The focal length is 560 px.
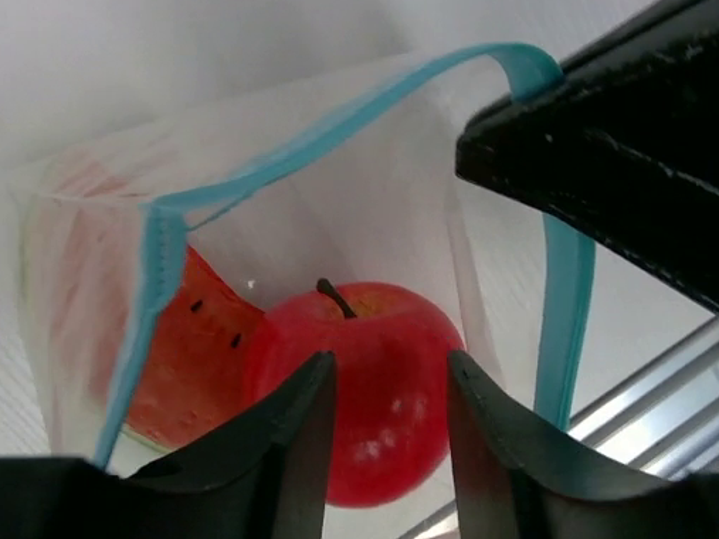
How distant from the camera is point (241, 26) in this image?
0.760 ft

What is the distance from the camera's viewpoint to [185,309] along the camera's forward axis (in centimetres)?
21.2

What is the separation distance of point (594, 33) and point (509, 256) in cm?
11.1

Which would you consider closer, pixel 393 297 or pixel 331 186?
pixel 393 297

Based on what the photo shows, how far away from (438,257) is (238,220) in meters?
0.092

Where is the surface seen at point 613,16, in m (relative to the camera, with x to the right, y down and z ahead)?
(0.119, -0.119, 0.257)

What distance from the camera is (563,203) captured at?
0.126 m

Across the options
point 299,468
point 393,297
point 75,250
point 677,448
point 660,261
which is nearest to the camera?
point 299,468

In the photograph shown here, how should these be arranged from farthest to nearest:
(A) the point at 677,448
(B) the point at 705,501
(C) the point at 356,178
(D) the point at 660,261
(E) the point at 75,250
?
1. (A) the point at 677,448
2. (C) the point at 356,178
3. (E) the point at 75,250
4. (D) the point at 660,261
5. (B) the point at 705,501

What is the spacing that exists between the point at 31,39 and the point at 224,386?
0.499ft

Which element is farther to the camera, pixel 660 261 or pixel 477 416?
pixel 660 261

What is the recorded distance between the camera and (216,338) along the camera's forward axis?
0.691ft

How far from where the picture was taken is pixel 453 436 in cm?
12.7

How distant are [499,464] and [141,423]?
6.57 inches

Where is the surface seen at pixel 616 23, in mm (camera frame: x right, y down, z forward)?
(121, -116, 258)

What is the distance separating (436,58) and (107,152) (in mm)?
142

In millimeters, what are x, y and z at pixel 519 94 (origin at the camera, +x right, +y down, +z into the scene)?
(36, -39, 123)

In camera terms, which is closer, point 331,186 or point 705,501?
point 705,501

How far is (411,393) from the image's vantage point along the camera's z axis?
0.528ft

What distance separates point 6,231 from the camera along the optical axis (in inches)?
8.92

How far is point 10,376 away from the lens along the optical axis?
23.4 centimetres

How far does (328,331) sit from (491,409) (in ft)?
0.263

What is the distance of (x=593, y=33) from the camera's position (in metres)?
0.257
